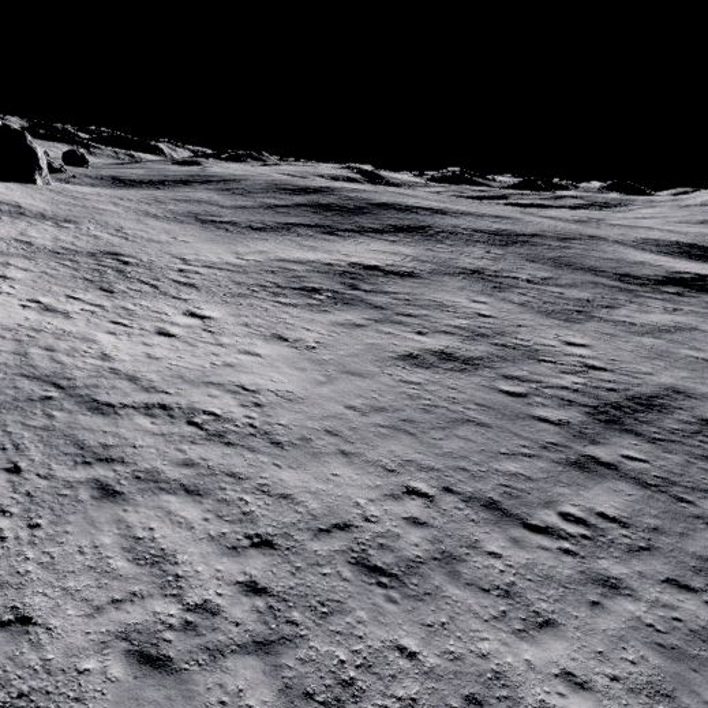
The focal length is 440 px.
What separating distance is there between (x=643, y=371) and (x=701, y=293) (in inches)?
913

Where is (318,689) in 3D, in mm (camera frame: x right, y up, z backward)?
(-553, -5213, -6372)

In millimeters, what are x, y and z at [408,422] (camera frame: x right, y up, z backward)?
(1823, -2336, -14554)

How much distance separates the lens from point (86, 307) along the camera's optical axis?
19.9 metres

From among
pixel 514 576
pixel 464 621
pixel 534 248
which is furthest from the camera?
pixel 534 248

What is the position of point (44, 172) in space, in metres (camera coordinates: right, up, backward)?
(-37.62, 21.78, -54.44)

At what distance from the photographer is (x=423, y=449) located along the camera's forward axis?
13137mm

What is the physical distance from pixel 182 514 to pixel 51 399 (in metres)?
6.24

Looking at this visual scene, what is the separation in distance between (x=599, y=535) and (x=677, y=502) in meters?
3.39

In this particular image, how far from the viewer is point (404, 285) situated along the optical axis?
32601 millimetres

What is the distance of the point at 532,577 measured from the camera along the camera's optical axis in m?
9.10

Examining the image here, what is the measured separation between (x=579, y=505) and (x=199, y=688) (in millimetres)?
10002

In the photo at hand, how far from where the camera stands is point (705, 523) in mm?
11403

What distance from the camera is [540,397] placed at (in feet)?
57.3

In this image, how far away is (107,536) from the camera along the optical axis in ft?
27.1

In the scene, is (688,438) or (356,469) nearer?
(356,469)

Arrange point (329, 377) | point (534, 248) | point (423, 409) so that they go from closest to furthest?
point (423, 409) → point (329, 377) → point (534, 248)

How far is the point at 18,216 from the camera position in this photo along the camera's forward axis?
36848mm

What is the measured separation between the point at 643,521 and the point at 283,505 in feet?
30.7

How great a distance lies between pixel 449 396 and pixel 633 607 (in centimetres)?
909

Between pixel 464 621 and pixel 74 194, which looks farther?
pixel 74 194

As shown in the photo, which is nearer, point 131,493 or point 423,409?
point 131,493

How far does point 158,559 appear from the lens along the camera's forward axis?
315 inches
